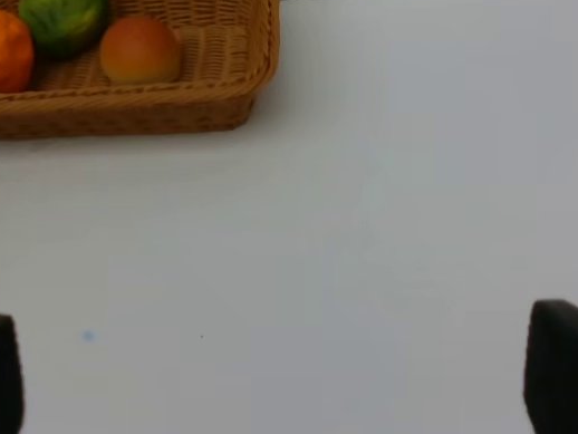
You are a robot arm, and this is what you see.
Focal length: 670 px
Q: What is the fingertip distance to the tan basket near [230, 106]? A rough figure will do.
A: ~16 in
